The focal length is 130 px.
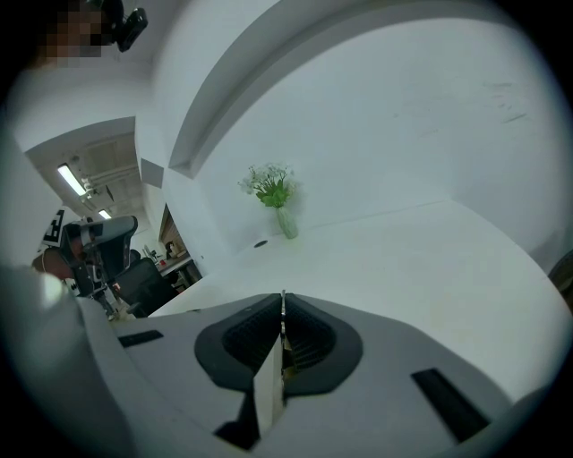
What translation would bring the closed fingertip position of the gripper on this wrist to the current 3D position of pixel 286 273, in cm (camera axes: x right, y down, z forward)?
(0.9, 5.6, 19.9)

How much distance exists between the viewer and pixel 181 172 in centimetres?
88.0

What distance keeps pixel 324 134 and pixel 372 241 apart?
34.7 cm

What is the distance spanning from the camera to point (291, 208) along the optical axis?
0.552 metres

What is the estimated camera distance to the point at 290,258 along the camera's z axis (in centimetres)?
37.0

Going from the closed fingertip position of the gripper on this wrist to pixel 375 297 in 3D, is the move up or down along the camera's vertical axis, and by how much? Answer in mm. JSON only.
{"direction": "down", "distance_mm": 44}

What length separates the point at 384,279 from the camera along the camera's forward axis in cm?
17.2

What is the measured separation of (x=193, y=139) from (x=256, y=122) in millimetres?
519

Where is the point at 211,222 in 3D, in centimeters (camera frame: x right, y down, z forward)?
(-59.3, -3.6, 101.3)

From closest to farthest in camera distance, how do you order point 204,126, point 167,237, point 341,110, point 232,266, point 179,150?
point 341,110 → point 232,266 → point 204,126 → point 179,150 → point 167,237

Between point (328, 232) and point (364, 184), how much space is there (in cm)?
19.0

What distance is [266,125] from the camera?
45.8cm

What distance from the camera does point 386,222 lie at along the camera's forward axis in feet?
1.048

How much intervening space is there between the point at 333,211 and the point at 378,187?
0.167 m

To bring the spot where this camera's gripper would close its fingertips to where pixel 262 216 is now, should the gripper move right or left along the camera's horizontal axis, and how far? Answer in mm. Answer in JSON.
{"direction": "left", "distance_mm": 105}

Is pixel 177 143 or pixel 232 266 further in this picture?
pixel 177 143

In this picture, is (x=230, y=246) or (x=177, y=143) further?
(x=230, y=246)

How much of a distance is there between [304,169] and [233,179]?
414mm

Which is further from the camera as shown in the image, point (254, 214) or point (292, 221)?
point (254, 214)

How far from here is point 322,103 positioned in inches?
12.91

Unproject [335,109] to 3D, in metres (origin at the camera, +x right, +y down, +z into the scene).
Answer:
(0.151, -0.356, 0.320)

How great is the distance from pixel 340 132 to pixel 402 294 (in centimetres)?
43.0

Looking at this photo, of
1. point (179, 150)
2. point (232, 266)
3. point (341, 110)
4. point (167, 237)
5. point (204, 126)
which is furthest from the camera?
point (167, 237)

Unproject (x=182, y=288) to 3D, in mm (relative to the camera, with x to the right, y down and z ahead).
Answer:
(-2527, 1517, 2676)

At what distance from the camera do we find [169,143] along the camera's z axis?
66.0 cm

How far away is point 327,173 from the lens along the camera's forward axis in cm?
42.1

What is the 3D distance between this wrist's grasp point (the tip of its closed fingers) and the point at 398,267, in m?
0.205
